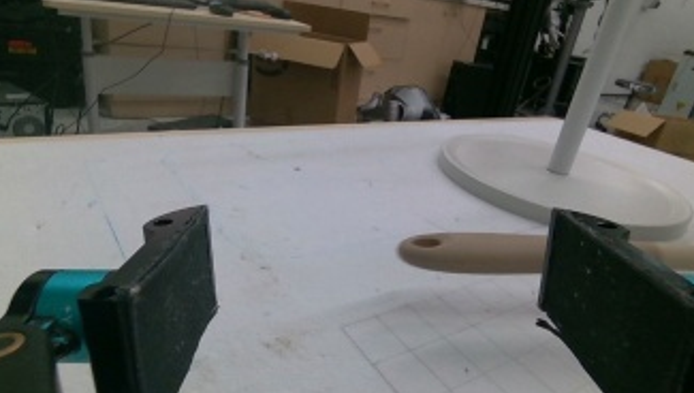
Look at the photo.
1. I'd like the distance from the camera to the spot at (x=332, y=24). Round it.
About 256 centimeters.
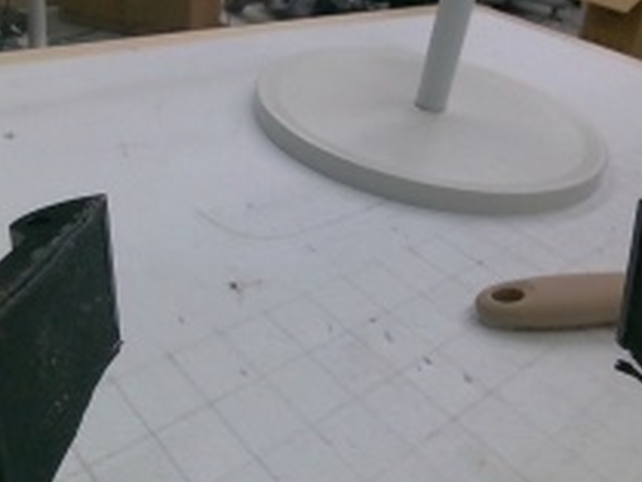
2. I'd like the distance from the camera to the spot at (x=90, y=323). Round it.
About 9 centimeters.
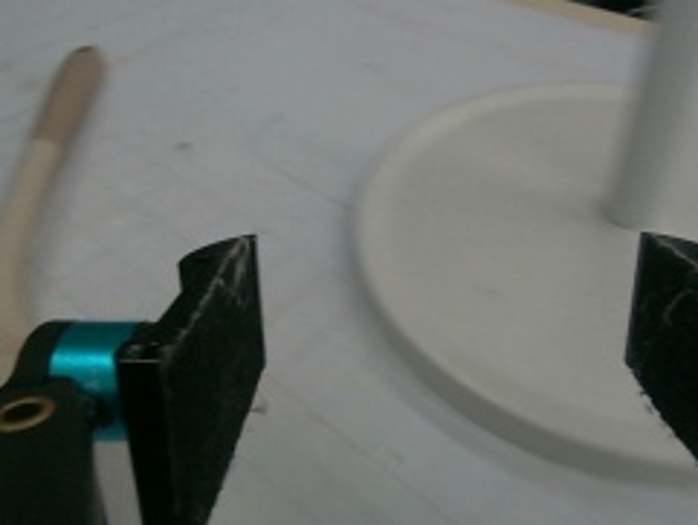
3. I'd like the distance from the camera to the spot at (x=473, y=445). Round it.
About 18 centimeters.
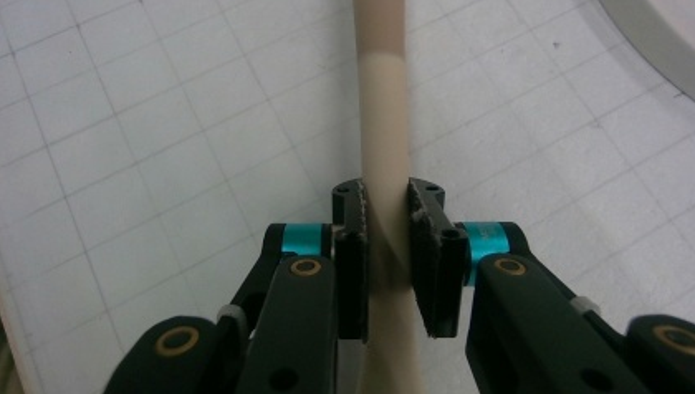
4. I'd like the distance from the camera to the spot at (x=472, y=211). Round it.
About 11 centimeters.
